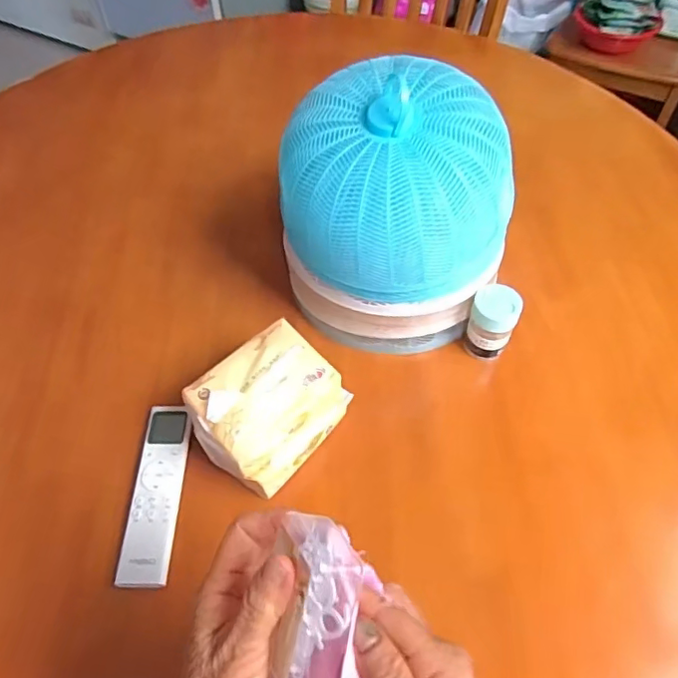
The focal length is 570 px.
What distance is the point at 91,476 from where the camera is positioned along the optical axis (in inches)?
22.37

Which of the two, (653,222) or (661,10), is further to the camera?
(661,10)

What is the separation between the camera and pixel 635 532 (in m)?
0.523

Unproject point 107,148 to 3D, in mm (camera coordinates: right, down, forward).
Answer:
(-346, -285, 846)

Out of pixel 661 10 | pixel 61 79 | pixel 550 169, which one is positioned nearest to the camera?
pixel 550 169

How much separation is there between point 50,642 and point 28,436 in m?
0.208

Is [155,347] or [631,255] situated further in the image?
[631,255]

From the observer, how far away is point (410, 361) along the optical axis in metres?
0.632

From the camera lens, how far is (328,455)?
0.569 metres

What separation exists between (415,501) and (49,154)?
72.0 centimetres

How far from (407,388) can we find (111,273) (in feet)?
1.272

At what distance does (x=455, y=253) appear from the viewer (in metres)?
0.524

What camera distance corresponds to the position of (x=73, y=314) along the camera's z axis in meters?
0.670

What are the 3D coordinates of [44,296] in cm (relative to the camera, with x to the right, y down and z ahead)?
(-35.5, -5.1, 68.3)

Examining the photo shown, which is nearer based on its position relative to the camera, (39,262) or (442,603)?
(442,603)

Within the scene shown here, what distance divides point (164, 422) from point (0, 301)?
0.278 meters

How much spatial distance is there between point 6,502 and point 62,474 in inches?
2.22

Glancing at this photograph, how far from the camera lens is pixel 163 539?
517mm

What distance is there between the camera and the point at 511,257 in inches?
27.83

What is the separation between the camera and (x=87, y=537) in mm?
534

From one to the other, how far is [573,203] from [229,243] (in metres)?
0.471

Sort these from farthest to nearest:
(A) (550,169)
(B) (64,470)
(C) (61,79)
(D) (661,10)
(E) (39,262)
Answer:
(D) (661,10) → (C) (61,79) → (A) (550,169) → (E) (39,262) → (B) (64,470)

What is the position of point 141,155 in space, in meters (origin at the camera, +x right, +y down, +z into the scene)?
(-0.292, -0.271, 0.836)
